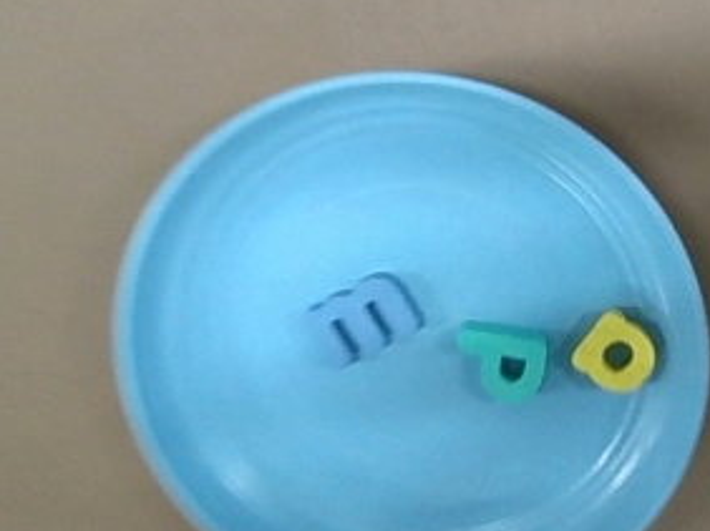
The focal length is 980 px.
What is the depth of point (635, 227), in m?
0.313
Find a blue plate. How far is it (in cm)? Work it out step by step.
Position in the image: (227, 406)
Edge pixels: (117, 348), (708, 348)
Apparent size = 708 − 117 = 591 px
Actual size ≈ 19.6 cm
Distance from the camera = focal length × actual size ÷ apparent size = 980 × 19.6 ÷ 591 = 32.5 cm
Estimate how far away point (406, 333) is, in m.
0.336
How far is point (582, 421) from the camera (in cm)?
34.5
